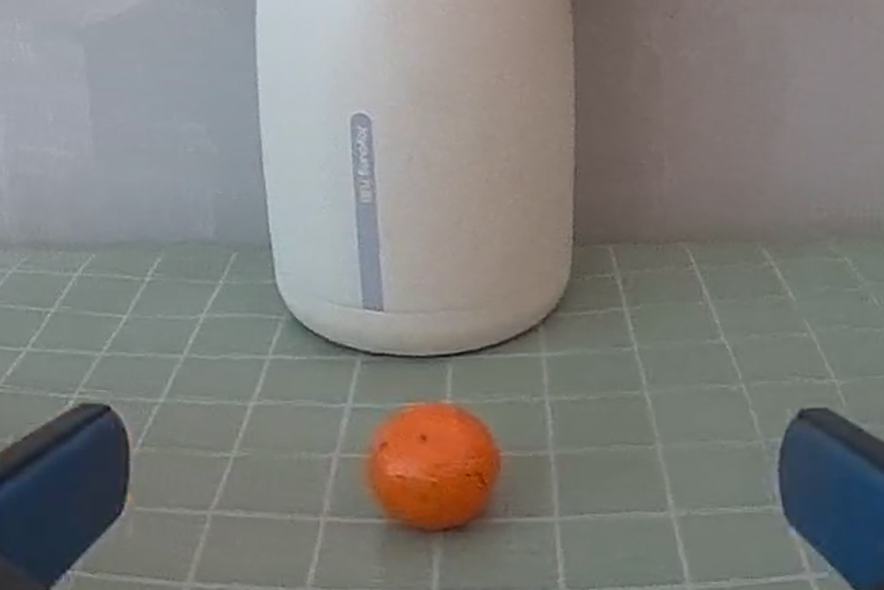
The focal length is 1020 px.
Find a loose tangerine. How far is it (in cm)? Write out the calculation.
Pixel: (435, 465)
Endpoints: (364, 466), (500, 466)
Apparent span = 500 − 364 = 136 px
True span ≈ 4.1 cm
Distance from the camera = focal length × true span ÷ apparent span = 1020 × 4.1 ÷ 136 = 30.8 cm
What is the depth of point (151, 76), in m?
0.507
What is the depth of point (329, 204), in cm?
38.5
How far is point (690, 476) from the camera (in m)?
0.323
